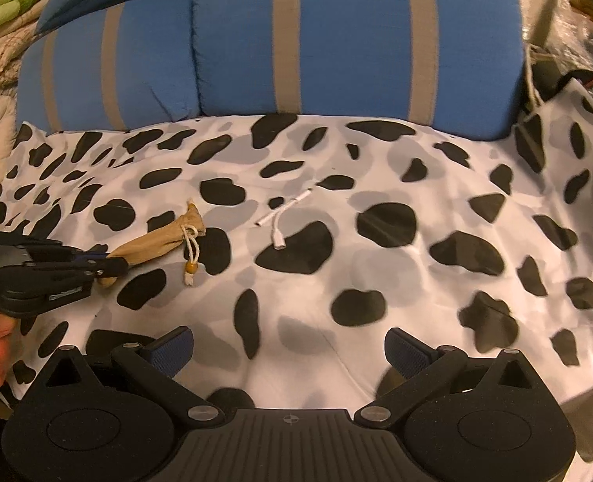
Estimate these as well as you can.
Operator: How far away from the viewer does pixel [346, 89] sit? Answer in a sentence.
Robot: The depth of pixel [346, 89] is 42.0 centimeters.
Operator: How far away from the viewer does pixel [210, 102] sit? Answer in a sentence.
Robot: The depth of pixel [210, 102] is 50.1 centimeters.
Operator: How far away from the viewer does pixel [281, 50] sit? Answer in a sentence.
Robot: The depth of pixel [281, 50] is 40.3 centimeters.
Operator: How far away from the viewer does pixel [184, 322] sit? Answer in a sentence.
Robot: The depth of pixel [184, 322] is 25.4 centimeters.
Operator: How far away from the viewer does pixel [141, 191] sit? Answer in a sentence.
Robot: The depth of pixel [141, 191] is 38.3 centimeters.
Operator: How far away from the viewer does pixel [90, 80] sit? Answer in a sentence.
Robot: The depth of pixel [90, 80] is 45.1 centimeters.
